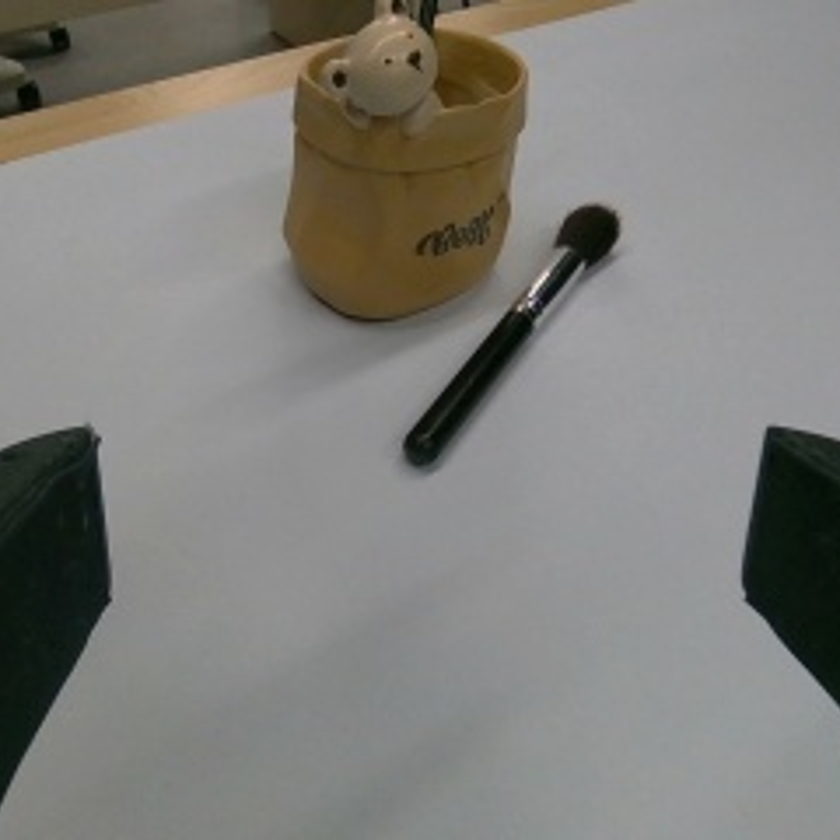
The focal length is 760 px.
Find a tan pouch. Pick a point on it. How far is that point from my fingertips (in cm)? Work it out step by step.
Where the fingertips would meet: at (413, 469), depth ≈ 11.4 cm
Tan pouch: at (400, 183), depth ≈ 24.0 cm
Forward = object depth - fingertip depth = 24.0 - 11.4 = 12.6 cm
Right of the fingertips ≈ 0.7 cm
Down from the fingertips ≈ -8.2 cm
Total distance = √(forward² + right² + down²) = √(12.6² + 0.7² + (-8.2)²) = 15.0 cm
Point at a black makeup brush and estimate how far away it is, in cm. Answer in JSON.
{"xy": [498, 341], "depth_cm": 25.9}
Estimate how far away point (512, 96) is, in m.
0.241
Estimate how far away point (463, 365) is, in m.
0.254
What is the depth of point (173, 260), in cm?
30.6
